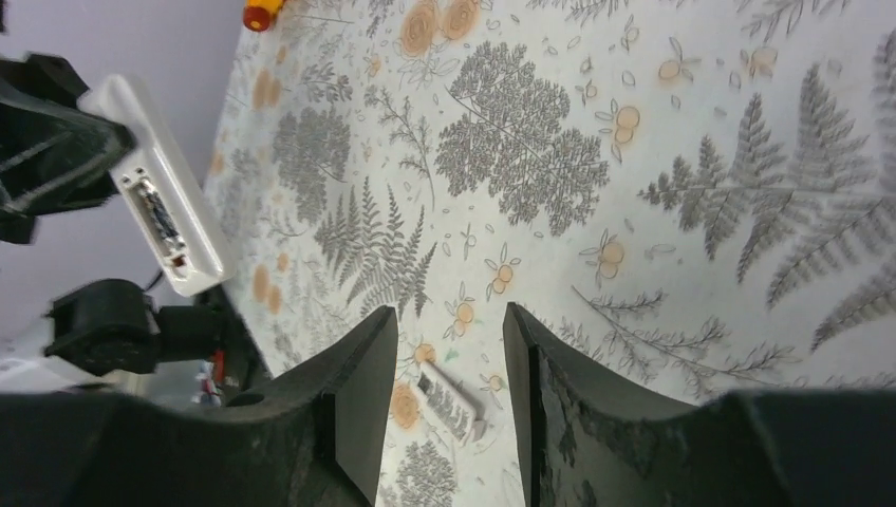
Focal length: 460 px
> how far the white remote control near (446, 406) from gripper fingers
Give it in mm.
About 137mm.
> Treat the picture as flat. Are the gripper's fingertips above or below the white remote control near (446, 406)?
Above.
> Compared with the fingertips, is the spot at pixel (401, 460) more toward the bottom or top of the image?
Bottom.
